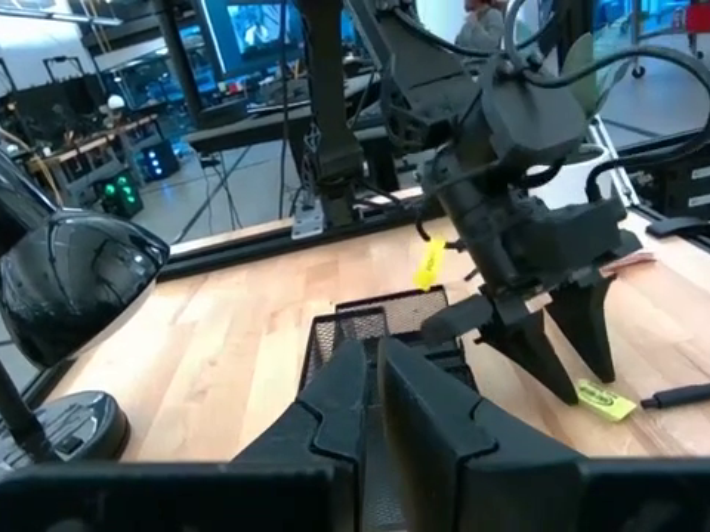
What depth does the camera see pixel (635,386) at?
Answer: 360 millimeters
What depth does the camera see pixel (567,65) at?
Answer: 545 millimeters
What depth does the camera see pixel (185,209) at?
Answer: 4325 millimeters
